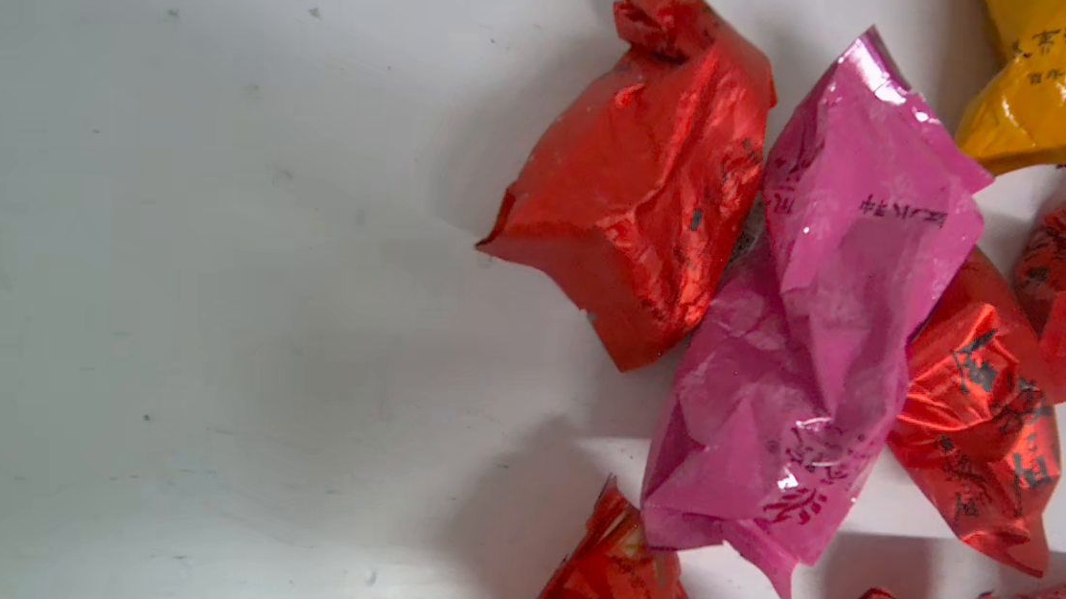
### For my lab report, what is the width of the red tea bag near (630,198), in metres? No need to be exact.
Roughly 0.05 m.

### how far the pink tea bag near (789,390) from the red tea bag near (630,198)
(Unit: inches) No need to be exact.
Roughly 2 in.

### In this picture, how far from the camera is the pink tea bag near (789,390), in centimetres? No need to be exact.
Roughly 15 cm.

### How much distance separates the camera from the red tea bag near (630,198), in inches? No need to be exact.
Roughly 5 in.

